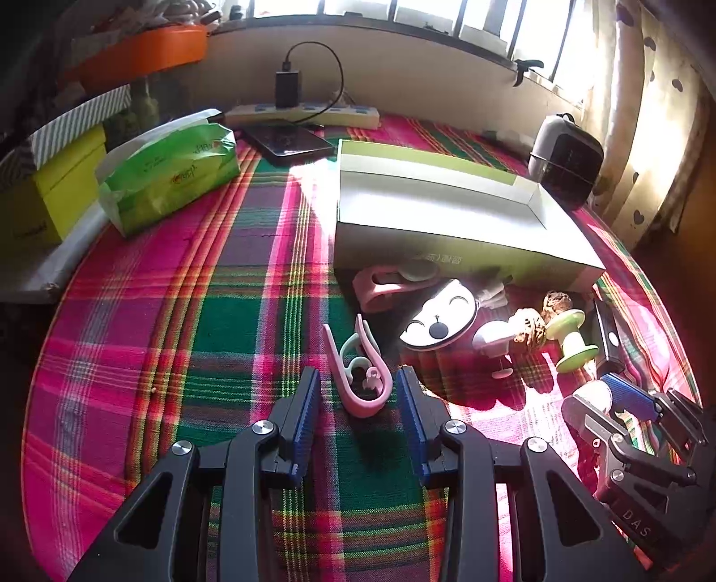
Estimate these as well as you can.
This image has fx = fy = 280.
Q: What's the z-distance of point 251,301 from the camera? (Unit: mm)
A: About 151 millimetres
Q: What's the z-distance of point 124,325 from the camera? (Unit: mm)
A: About 127 millimetres
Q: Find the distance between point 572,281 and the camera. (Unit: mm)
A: About 184 millimetres
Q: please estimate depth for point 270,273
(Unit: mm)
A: About 166 millimetres
